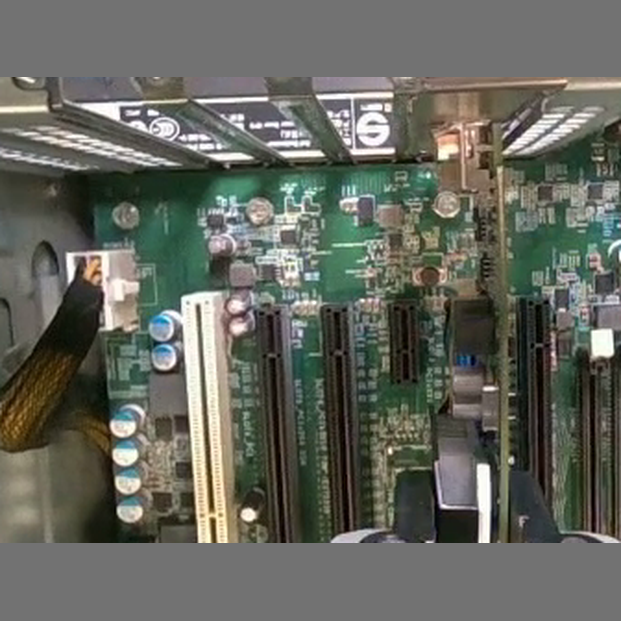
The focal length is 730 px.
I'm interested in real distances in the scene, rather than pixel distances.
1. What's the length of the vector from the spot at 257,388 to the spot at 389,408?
Somewhere around 4.2 centimetres.
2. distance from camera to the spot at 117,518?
Close to 24.4 centimetres.
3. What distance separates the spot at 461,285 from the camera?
The depth is 22.7 centimetres.
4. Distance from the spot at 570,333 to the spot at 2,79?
Straight line: 17.1 centimetres.
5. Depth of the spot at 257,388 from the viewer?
About 23.6 centimetres.
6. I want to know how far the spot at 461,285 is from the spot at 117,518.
Roughly 13.3 centimetres.
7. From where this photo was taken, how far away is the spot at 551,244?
Around 22.2 centimetres.
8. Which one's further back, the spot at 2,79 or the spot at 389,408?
It would be the spot at 389,408.
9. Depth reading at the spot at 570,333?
Around 22.3 centimetres.
